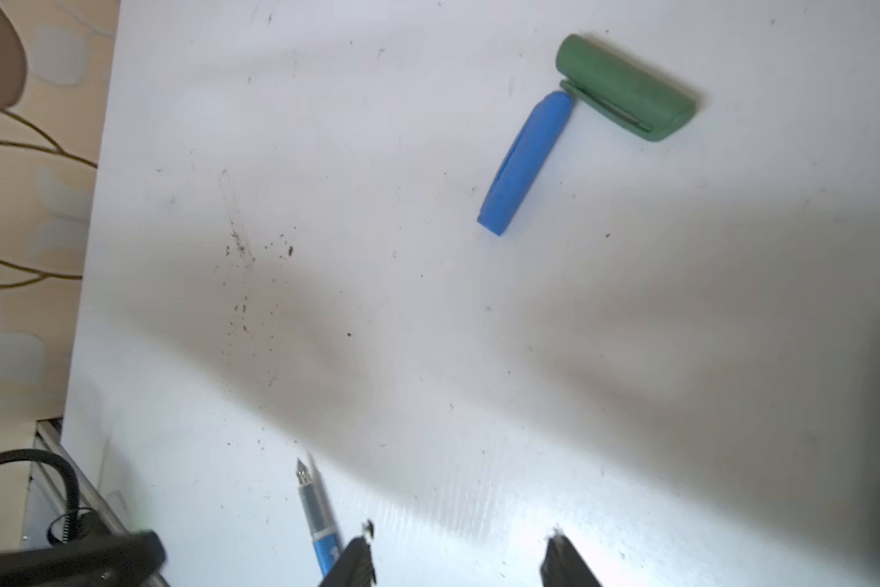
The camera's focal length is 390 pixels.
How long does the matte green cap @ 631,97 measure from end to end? 5.7 cm
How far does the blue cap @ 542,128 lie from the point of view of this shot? 16.1 cm
